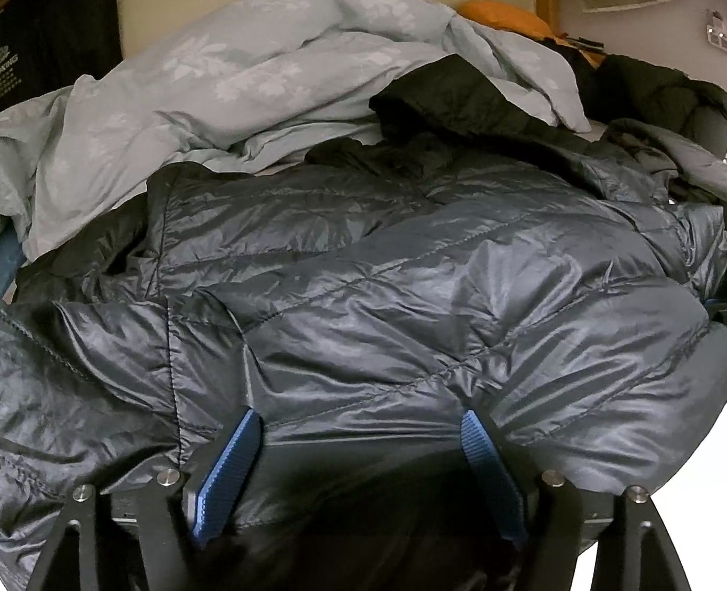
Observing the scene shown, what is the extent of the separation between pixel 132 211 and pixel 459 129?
362mm

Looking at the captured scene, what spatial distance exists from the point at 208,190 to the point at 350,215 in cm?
9.9

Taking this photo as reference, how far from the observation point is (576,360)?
0.108m

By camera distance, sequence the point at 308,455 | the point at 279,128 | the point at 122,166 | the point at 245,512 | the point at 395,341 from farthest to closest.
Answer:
the point at 279,128, the point at 122,166, the point at 395,341, the point at 308,455, the point at 245,512

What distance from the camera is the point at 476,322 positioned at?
123 mm

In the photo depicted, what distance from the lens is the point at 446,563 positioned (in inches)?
2.80

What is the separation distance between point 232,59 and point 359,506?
0.558m

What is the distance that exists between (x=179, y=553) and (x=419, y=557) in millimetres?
68

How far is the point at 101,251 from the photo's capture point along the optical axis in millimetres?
186

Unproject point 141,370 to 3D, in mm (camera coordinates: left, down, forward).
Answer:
(96, 30, 115)

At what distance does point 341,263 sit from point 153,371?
95 millimetres

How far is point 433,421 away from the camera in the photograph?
0.110 metres

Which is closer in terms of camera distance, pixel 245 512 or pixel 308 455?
pixel 245 512

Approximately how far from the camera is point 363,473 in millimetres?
97

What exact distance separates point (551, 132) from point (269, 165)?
1.313ft

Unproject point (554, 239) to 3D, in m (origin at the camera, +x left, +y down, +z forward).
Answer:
(-0.087, -0.027, 0.130)

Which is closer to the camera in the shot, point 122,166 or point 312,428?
point 312,428

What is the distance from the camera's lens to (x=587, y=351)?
0.353ft

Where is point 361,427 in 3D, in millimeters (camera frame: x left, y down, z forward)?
(1, 46, 109)

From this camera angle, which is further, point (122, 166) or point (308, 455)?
point (122, 166)

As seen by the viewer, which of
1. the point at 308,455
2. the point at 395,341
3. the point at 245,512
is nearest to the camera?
the point at 245,512

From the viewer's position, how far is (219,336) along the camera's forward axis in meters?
0.127

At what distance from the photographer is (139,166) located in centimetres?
31.0
